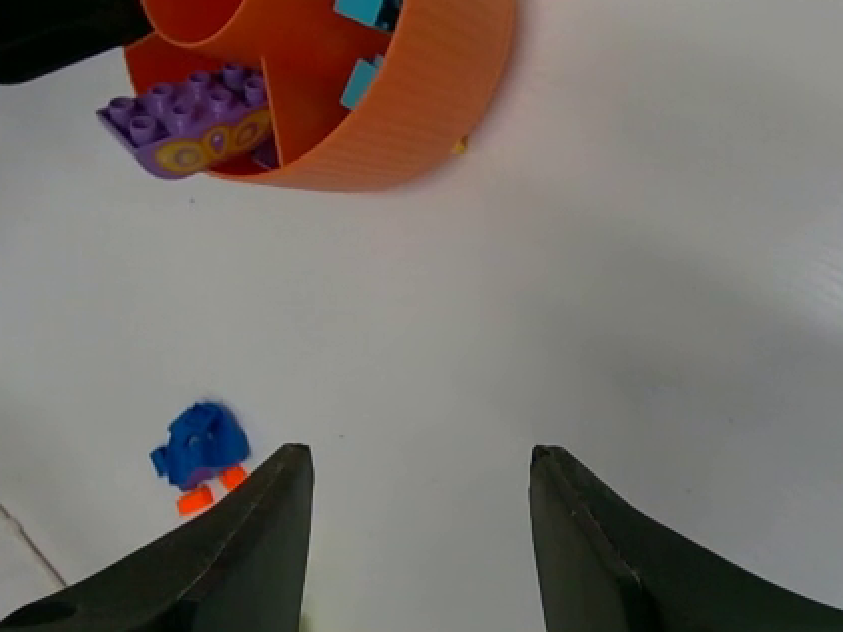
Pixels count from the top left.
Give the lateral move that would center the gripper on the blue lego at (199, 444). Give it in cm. 12.4 centimeters left
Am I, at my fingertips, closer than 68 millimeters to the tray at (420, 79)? No
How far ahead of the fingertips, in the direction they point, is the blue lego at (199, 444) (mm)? 164 millimeters
